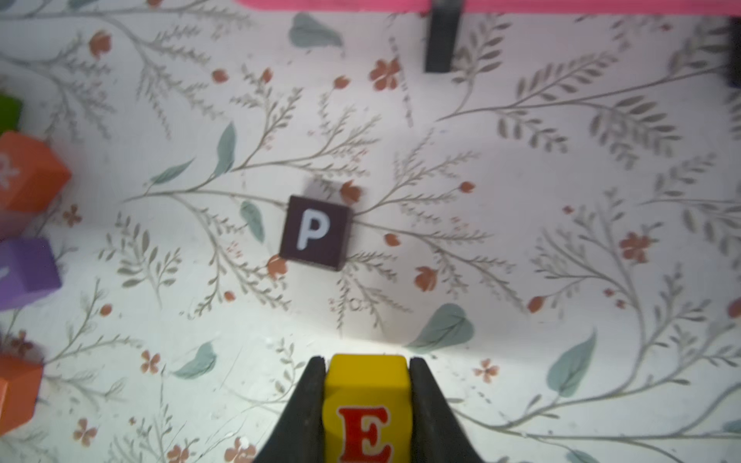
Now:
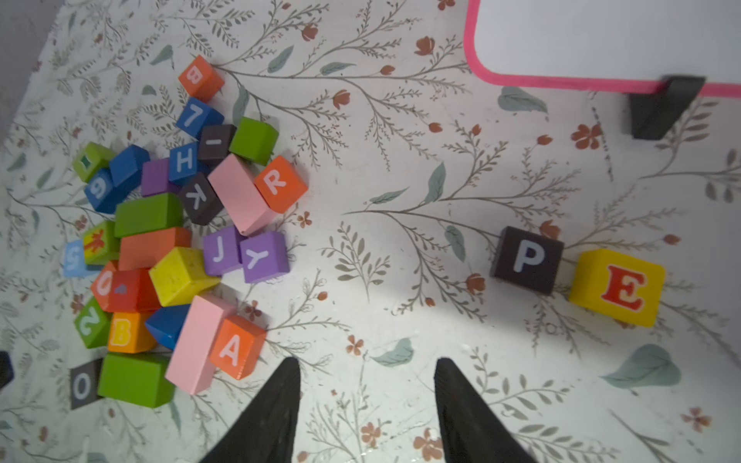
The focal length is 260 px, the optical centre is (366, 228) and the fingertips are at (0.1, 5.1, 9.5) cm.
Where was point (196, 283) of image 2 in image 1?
out of view
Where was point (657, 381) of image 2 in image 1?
[454, 340]
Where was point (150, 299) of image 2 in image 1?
out of view
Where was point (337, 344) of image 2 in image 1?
[130, 365]
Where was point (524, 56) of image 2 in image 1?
out of view
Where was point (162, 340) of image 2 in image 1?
out of view
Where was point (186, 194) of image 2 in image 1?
out of view
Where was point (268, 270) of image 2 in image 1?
[14, 291]
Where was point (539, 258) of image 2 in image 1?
[324, 229]
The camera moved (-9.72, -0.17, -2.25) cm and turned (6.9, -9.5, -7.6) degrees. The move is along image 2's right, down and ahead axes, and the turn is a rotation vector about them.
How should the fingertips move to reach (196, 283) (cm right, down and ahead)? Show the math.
Match in image 1: out of view, so can't triangulate
Depth by eye ≈ 19.3 cm
Right of the camera ≈ -12.7 cm
Down from the camera ≈ 3.9 cm
Offset = (right, down, depth) - fingertips = (-12.7, 3.9, 19.3) - (0.1, 5.1, 9.5) = (-12.8, -1.2, 9.8) cm
Between the fingers? no
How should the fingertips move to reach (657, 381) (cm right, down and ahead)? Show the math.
Match in image 1: (454, 340)
Lens distortion: small
Corrected for the turn = (454, 340) rotated by (-6.9, 9.5, 7.6) degrees = (493, 405)
Shift in x = 493 - 657 = -164 px
Pixels from centre = 493 - 366 = 127 px
Depth = (focal length × move right - pixels from centre × move ahead) / shift = (260 × (-9.72) - 127 × (-2.25)) / (-164) = (-2527.2 - (-285.75)) / (-164) = -2241.45 / (-164) = 13.7 cm
Right of the camera ≈ 15.4 cm
Down from the camera ≈ 7.6 cm
Offset = (right, down, depth) - fingertips = (15.4, 7.6, 13.7) - (0.1, 5.1, 9.5) = (15.3, 2.5, 4.2) cm
Between the fingers? no
